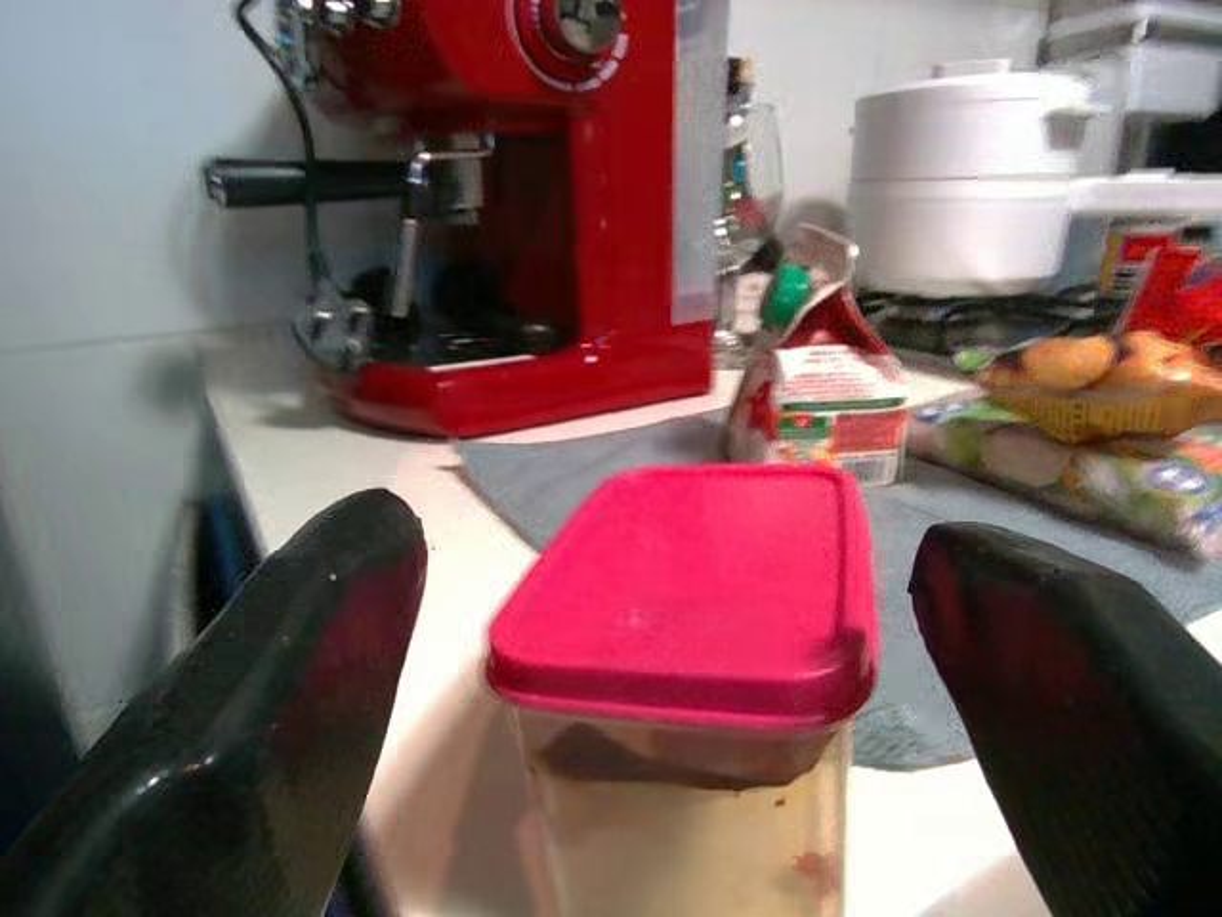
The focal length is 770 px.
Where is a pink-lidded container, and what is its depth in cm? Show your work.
Pixel: (684, 650)
Endpoints: (495, 690), (871, 690)
Size in the image = 871 − 495 = 376 px
Physical size ≈ 6.0 cm
Distance = focal length × physical size / size in the image = 770 × 6.0 / 376 = 12.3 cm
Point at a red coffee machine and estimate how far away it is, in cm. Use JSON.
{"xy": [604, 132], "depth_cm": 45.4}
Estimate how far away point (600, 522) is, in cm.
17.6
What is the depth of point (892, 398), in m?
0.350
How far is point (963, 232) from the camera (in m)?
0.632
